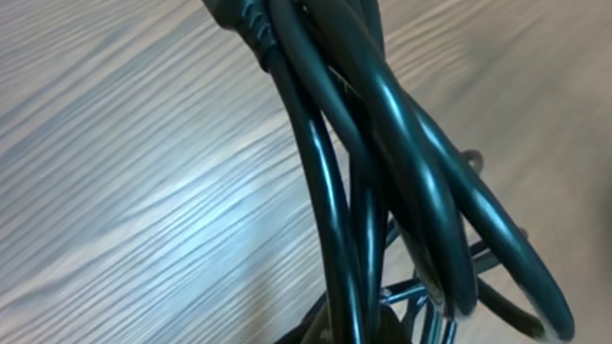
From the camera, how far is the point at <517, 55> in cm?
41.2
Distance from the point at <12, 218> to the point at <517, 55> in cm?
41.4
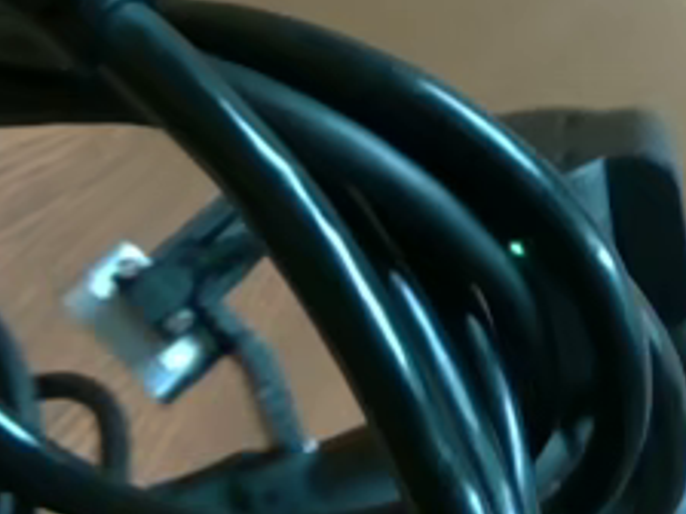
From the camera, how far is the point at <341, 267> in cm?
7.6
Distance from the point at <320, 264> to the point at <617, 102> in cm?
76.9
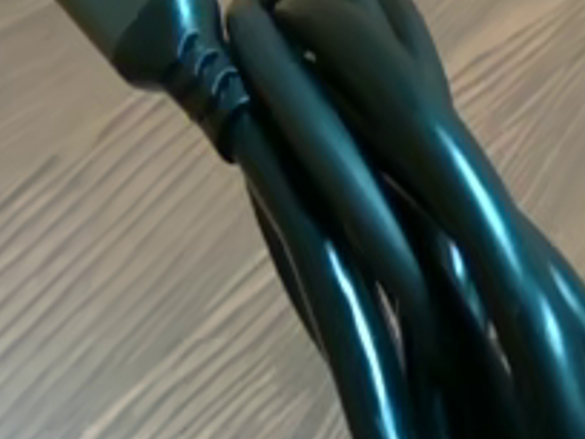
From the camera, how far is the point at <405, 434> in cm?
7.3
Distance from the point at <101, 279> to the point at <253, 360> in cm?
8.5
